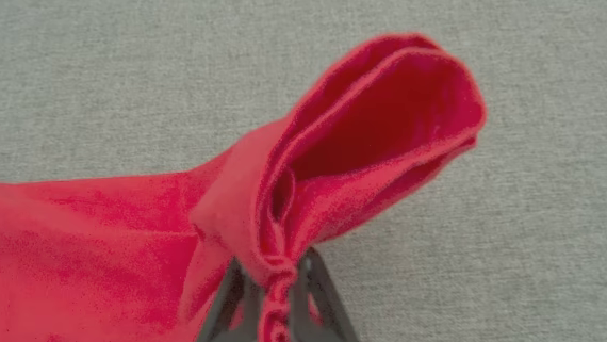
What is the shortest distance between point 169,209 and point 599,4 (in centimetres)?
22.1

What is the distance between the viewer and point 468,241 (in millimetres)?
196

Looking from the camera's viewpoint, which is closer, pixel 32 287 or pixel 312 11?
pixel 32 287

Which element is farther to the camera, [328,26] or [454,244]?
[328,26]

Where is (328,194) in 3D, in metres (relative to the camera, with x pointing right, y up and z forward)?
(0.005, -0.005, 0.105)

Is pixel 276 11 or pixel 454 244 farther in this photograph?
pixel 276 11

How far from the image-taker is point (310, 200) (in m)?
0.10

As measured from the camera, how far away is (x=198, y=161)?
217 millimetres

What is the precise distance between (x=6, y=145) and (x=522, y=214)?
0.22 meters

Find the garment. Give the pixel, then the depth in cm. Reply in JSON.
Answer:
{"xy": [1, 264], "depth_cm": 18.5}

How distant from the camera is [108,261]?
0.18m

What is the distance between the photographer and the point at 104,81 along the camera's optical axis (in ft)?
0.81

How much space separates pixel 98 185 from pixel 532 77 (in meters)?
0.19

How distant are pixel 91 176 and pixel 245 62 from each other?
8.8 centimetres

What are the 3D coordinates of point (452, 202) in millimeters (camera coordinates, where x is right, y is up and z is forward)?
(56, -13, 205)

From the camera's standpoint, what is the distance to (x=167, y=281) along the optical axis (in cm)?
17.9

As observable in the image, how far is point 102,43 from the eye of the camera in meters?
0.26

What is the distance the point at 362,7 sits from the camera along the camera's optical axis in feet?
0.88
